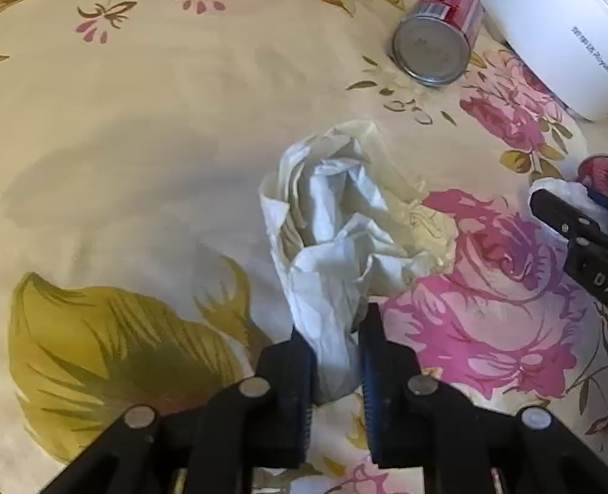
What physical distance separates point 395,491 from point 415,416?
4.64 inches

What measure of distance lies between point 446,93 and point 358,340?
7.96 inches

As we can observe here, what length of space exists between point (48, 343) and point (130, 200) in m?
0.075

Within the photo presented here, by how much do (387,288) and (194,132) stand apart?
121mm

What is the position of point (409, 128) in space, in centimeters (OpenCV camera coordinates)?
(6.3, -7.1, 21.0)

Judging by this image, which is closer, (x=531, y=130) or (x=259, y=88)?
(x=259, y=88)

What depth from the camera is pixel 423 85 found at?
0.737 ft

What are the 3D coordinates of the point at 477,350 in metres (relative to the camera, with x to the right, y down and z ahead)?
(0.092, 0.057, 0.180)

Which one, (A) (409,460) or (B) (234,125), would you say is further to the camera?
(B) (234,125)

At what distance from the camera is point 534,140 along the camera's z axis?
9.72 inches

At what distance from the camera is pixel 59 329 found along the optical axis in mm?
132

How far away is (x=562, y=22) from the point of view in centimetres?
20.6

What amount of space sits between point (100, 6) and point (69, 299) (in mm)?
183

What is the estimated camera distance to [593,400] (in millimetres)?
193

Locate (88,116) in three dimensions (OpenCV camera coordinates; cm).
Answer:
(-11.2, -6.4, 15.9)

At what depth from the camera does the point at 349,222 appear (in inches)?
4.35

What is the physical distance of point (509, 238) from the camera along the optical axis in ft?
0.682

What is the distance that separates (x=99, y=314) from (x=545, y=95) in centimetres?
38.0

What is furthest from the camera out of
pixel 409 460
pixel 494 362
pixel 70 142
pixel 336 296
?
pixel 494 362

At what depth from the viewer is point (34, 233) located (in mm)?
138

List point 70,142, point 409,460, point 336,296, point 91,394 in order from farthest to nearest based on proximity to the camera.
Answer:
1. point 70,142
2. point 91,394
3. point 336,296
4. point 409,460

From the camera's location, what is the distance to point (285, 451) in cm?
6.6

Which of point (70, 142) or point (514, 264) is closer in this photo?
point (70, 142)
